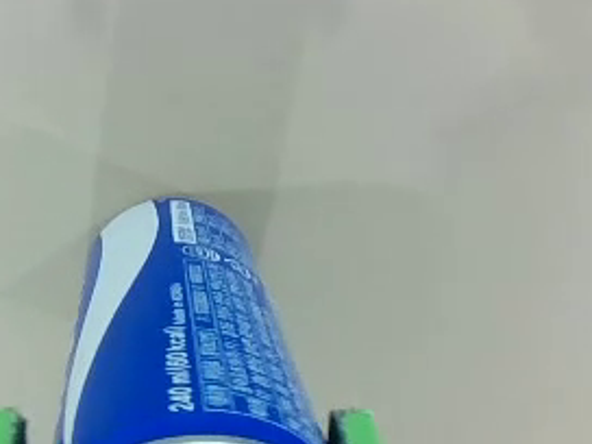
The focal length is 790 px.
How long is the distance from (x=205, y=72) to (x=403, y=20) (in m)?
0.06

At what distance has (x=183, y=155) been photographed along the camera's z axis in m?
0.23

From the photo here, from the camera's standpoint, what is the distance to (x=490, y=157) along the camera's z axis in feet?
0.82

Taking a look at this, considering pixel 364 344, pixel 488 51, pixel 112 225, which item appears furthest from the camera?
pixel 364 344

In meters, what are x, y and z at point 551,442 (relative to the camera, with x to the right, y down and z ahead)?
(0.100, 0.082, 0.286)

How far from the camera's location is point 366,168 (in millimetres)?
243

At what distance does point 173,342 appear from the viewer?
0.13m

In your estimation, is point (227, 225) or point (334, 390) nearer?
point (227, 225)

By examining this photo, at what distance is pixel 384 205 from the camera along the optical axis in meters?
0.25

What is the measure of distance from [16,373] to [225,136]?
0.335 feet

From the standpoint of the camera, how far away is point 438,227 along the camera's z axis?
253mm

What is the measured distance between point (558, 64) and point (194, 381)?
0.18 meters

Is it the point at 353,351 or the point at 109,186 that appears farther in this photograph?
the point at 353,351

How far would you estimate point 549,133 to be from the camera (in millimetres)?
251

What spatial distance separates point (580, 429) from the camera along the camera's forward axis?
287 millimetres

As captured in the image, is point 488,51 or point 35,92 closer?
point 35,92

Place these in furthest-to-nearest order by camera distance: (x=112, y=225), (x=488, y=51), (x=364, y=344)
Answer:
(x=364, y=344)
(x=488, y=51)
(x=112, y=225)

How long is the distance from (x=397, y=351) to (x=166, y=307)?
0.13 meters

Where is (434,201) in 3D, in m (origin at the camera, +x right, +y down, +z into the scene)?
(0.044, -0.007, 0.250)

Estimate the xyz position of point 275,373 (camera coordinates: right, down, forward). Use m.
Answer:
(-0.003, 0.026, 0.134)

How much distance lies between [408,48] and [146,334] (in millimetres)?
134

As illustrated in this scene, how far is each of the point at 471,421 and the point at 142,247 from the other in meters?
0.15

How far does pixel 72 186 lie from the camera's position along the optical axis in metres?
0.23
